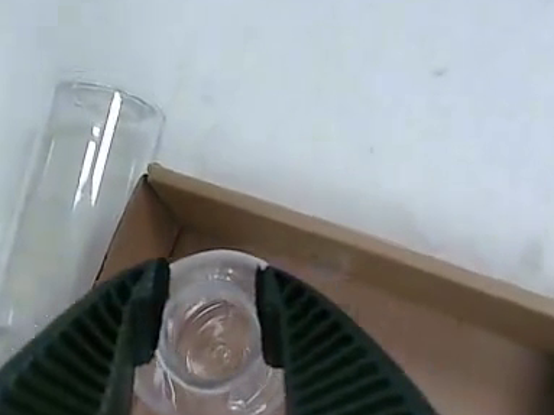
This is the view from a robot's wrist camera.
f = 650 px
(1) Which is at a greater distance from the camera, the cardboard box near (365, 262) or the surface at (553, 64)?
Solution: The surface at (553, 64).
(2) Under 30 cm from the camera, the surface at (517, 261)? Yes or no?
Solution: Yes.
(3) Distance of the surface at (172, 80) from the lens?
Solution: 25.7 cm.
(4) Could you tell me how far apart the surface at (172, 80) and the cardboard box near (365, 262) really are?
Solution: 11.5 cm.
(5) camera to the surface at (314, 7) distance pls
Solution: 25.9 cm.
